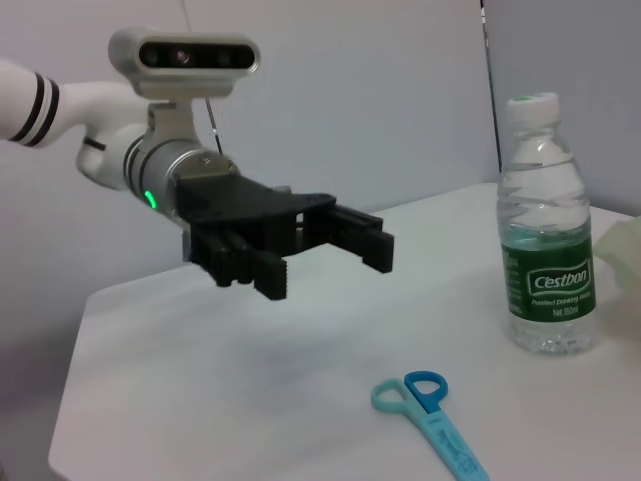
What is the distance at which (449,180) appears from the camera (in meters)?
0.911

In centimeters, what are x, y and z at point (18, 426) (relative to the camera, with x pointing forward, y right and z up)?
(84.7, -42.7, -25.5)

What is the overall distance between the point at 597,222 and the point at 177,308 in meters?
0.469

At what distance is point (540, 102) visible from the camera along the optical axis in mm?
384

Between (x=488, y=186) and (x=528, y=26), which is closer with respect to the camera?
(x=528, y=26)

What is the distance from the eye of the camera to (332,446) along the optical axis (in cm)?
38.4

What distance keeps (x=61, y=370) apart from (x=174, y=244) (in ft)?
0.762

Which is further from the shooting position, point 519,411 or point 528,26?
point 528,26

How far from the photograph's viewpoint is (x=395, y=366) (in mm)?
461

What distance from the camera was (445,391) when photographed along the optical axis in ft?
1.346

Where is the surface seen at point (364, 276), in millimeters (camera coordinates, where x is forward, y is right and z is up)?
(653, 40, -37)

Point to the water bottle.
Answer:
(546, 265)

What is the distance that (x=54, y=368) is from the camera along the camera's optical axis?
2.747 feet

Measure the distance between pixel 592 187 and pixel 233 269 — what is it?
590 millimetres

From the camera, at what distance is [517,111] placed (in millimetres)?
391

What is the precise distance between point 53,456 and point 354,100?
0.585 meters

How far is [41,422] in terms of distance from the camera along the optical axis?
853mm
